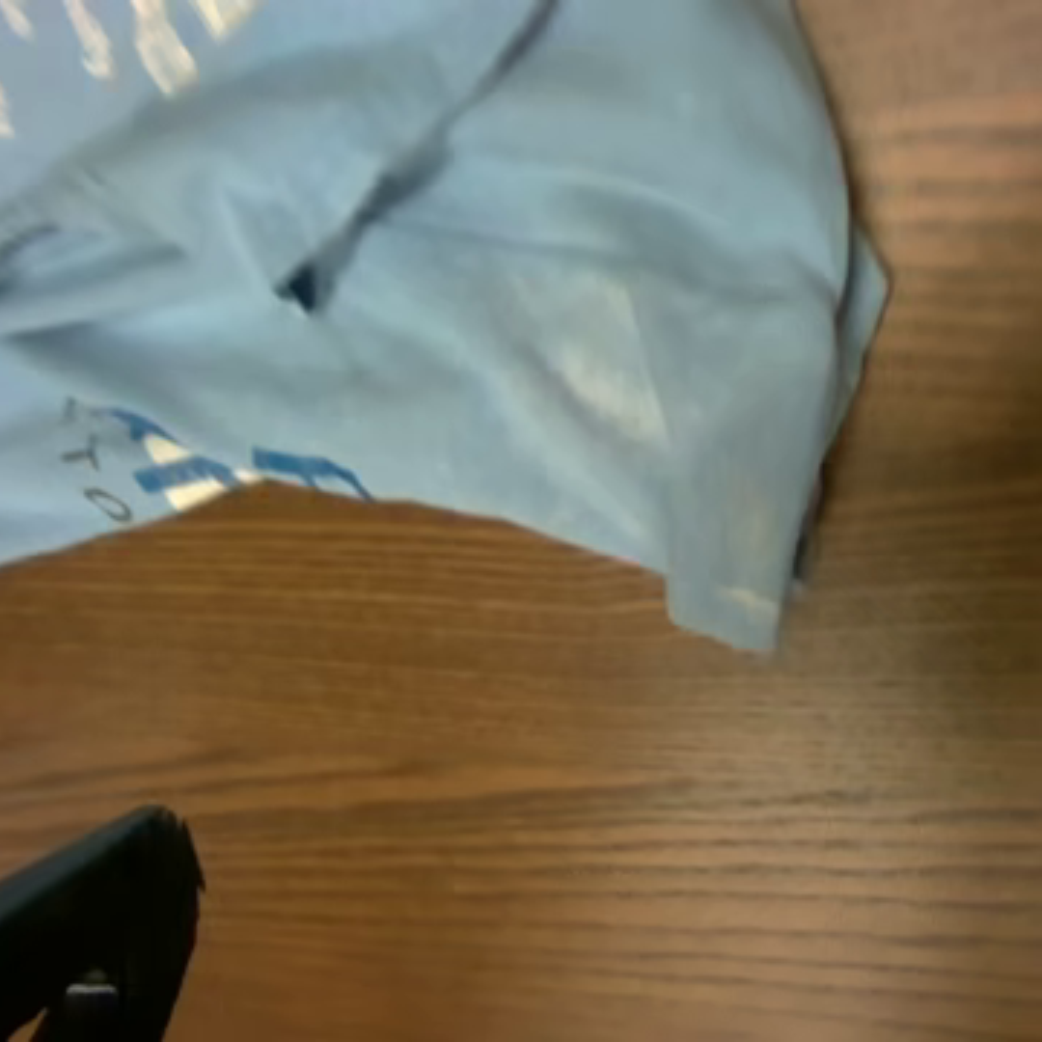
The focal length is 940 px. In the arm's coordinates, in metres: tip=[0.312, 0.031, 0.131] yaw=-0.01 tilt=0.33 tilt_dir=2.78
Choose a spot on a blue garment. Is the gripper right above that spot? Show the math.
Blue garment: pixel (528, 178)
Spot straight below the gripper: (811, 499)
Offset right in the image: about -0.071 m
Offset up in the image: about 0.069 m
Image right, in the arm's axes = (cos(yaw), sin(yaw)) = (cos(-0.01), sin(-0.01)) = (1.000, -0.010)
Image up, in the arm's axes = (-sin(yaw), cos(yaw)) = (0.010, 1.000)
Move = offset right * image right + offset up * image up = -0.071 * (1.000, -0.010) + 0.069 * (0.010, 1.000) = (-0.070, 0.070) m
Goal = tip + move = (0.312, 0.031) + (-0.070, 0.070) = (0.242, 0.101) m
Length of the move = sqrt((-0.070)^2 + 0.070^2) = 0.099 m
Lined up (within 0.02 m)? 0.099 >= 0.02, so no
